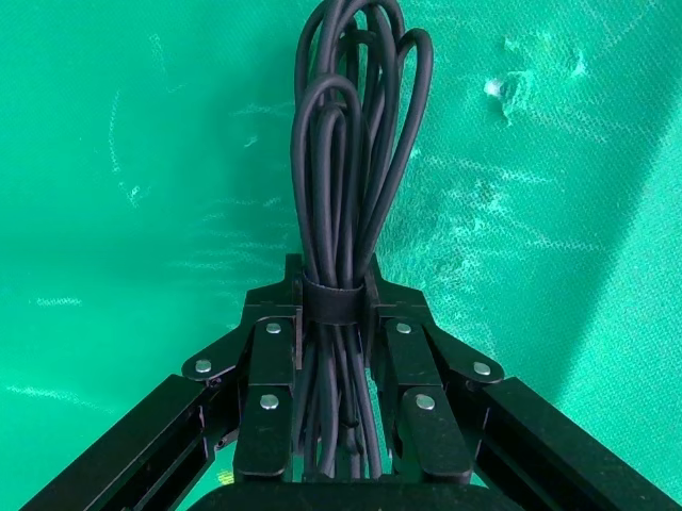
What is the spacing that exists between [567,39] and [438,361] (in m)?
0.116

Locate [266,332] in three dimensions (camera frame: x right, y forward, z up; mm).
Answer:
(-19, 117, -20)

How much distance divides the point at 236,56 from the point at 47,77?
0.230 feet

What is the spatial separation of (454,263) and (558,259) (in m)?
0.036

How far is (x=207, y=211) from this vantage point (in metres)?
0.168

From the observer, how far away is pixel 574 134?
16.2cm

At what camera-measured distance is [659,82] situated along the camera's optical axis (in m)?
0.158

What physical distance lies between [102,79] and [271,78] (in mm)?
61

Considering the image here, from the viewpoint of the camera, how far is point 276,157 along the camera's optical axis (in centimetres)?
16.4

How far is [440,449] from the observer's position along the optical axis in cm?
8.2

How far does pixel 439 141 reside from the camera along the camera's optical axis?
16.2cm

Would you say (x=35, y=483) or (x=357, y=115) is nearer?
(x=357, y=115)

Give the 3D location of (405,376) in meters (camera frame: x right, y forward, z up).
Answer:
(0.014, 0.102, -0.026)

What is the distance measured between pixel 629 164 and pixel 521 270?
1.93 inches

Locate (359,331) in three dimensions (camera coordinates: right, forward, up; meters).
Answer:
(0.006, 0.151, -0.025)

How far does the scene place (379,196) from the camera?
13.9 centimetres

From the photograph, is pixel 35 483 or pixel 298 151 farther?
pixel 35 483

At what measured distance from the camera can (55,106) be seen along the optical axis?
0.162 meters

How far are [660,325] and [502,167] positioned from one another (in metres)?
0.081

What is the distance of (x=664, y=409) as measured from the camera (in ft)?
0.587
